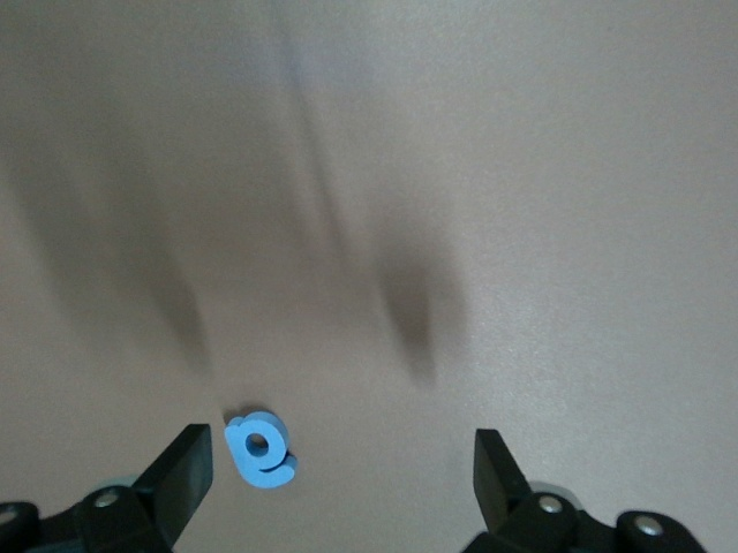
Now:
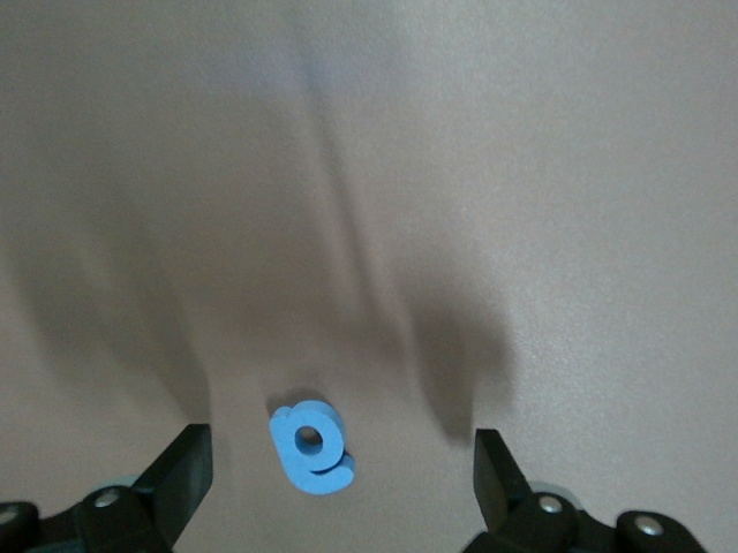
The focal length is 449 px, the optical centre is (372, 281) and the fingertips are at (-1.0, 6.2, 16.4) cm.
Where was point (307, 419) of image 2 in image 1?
[255, 428]
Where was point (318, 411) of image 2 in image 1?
[264, 421]
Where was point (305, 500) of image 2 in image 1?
[256, 493]
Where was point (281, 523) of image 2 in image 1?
[238, 512]
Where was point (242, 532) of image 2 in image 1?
[205, 521]
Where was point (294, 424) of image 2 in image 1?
[245, 432]
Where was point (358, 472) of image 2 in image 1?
[300, 469]
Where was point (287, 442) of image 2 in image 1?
[239, 446]
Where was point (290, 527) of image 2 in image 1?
[245, 515]
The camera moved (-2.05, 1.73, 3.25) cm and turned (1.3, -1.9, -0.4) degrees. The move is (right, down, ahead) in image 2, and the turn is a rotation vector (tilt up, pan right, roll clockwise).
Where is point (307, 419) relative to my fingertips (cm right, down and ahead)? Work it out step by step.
Same point in image 1: (255, 428)
Lens distortion: small
Without the rotation = (255, 428) rotated by (-1.3, 1.9, 0.4) degrees = (269, 437)
Shift in x = 269 − 307 = -38 px
Pixels from centre = 269 − 372 = -103 px
Depth = (focal length × move right − pixels from centre × move ahead) / shift = (449 × (-2.05) − (-103) × 3.25) / (-38) = (-920.45 − (-334.75)) / (-38) = -585.7 / (-38) = 15.4 cm
Right of the camera = (x − centre x) × depth / focal length = (307 − 372) × 15.4 / 449 = -2.2 cm
Down from the camera = (y − centre y) × depth / focal length = (419 − 281) × 15.4 / 449 = 4.7 cm
Offset = (right, down, depth) − fingertips = (-2.2, 4.7, 15.4) − (-1.0, 6.2, 16.4) = (-1.2, -1.5, -1.0) cm
Between the fingers? maybe
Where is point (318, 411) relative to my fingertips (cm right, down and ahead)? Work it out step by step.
Same point in image 1: (264, 421)
Lens distortion: small
Without the rotation = (264, 421) rotated by (-1.3, 1.9, 0.4) degrees = (278, 430)
Shift in x = 278 − 318 = -40 px
Pixels from centre = 278 − 372 = -94 px
Depth = (focal length × move right − pixels from centre × move ahead) / shift = (449 × (-2.05) − (-94) × 3.25) / (-40) = (-920.45 − (-305.5)) / (-40) = -614.95 / (-40) = 15.4 cm
Right of the camera = (x − centre x) × depth / focal length = (318 − 372) × 15.4 / 449 = -1.9 cm
Down from the camera = (y − centre y) × depth / focal length = (411 − 281) × 15.4 / 449 = 4.5 cm
Offset = (right, down, depth) − fingertips = (-1.9, 4.5, 15.4) − (-1.0, 6.2, 16.4) = (-0.9, -1.7, -1.0) cm
Between the fingers? no
